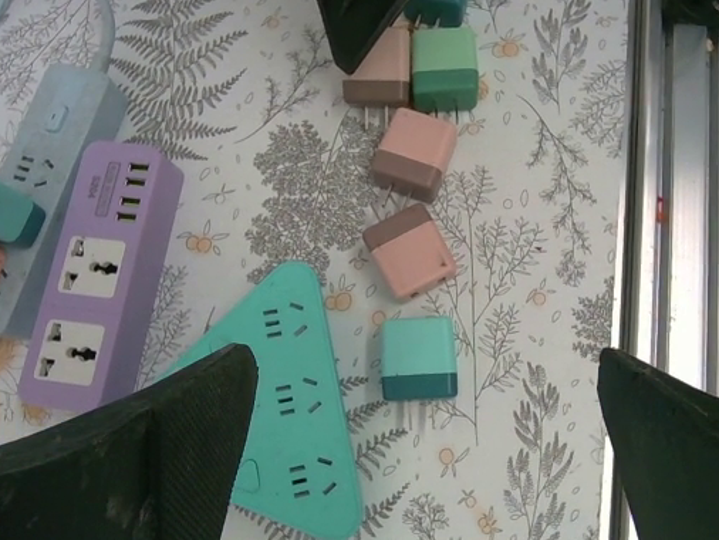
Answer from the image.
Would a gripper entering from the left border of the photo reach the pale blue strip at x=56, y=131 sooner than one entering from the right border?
yes
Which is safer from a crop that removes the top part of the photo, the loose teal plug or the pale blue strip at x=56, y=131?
the loose teal plug
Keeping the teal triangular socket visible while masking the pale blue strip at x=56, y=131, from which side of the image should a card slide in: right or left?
left
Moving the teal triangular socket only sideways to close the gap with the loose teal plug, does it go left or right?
right
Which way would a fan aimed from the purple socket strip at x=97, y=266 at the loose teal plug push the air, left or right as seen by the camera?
right
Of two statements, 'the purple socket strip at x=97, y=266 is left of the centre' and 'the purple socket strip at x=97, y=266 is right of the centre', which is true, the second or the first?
the first
